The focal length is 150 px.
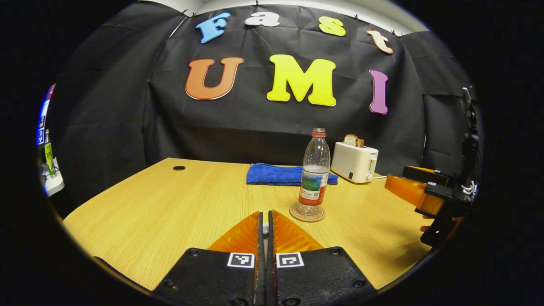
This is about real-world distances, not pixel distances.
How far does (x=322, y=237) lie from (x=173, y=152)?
74.1 centimetres

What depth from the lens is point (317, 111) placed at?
61.5 cm

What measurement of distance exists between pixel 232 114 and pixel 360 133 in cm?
61.3

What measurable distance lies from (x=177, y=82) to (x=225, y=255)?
822mm

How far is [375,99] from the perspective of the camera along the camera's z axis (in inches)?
23.47

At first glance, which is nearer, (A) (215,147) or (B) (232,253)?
(B) (232,253)

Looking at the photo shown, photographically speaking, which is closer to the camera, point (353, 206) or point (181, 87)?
point (353, 206)

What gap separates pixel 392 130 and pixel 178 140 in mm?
1137

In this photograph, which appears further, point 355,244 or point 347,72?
point 347,72

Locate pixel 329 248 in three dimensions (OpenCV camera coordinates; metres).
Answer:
(0.040, 0.074, 0.075)

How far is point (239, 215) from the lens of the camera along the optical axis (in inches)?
10.87

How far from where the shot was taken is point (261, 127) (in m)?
0.610

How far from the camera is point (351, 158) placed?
0.513m

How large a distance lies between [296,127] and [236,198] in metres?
0.419

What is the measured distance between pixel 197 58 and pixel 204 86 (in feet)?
0.780

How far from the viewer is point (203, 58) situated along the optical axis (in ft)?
1.873

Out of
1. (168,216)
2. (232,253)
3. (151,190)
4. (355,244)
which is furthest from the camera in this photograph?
(151,190)

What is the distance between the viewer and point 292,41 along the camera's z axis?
0.555m

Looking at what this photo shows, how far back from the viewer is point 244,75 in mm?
587

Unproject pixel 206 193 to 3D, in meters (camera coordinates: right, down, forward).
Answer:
(-0.165, 0.120, 0.341)

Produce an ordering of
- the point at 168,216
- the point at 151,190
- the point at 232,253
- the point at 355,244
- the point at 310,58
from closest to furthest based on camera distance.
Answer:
the point at 232,253 → the point at 355,244 → the point at 168,216 → the point at 151,190 → the point at 310,58

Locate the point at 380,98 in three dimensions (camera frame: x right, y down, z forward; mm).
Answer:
(590, -332, 593)

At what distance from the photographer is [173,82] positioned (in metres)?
0.556
